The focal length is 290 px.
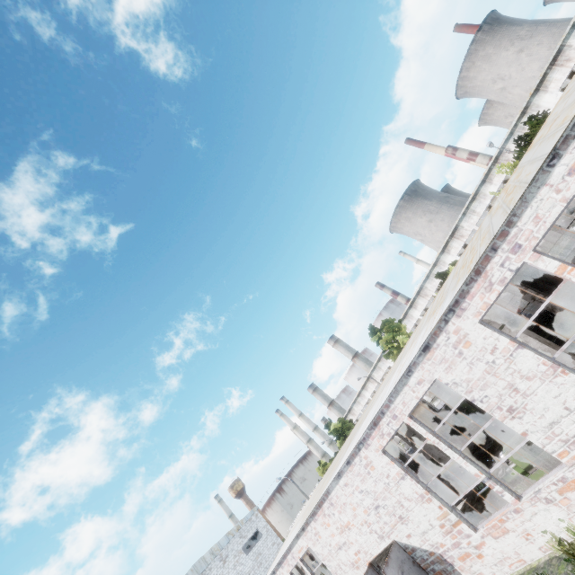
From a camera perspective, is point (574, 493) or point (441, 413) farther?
point (441, 413)

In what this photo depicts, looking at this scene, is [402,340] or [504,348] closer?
[504,348]

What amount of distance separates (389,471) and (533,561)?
386 cm

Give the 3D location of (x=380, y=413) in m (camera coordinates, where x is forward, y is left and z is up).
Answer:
(9.51, -3.08, -4.17)

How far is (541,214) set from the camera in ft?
19.3

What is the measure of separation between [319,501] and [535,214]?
13.3m

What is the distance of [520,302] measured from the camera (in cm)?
3067

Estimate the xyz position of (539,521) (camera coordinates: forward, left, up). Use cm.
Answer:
(728, -638, -592)

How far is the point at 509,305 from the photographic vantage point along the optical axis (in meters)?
26.9

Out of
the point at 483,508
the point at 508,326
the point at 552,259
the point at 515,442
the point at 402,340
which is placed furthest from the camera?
the point at 402,340

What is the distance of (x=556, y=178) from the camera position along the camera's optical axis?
5617 millimetres

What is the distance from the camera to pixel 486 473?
26.0ft

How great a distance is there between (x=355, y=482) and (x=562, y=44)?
41514 mm

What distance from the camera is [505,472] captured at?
8.60m

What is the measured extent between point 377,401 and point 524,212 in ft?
27.7

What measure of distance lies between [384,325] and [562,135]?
23.1 m

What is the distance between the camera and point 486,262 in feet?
21.9

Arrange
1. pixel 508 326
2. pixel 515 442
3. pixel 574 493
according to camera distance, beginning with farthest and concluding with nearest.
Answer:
pixel 508 326 > pixel 515 442 > pixel 574 493

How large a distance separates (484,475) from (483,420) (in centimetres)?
1021

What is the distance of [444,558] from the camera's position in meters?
9.30

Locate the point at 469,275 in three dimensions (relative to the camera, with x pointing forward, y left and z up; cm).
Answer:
(680, -430, 29)

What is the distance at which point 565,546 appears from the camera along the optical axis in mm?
6973
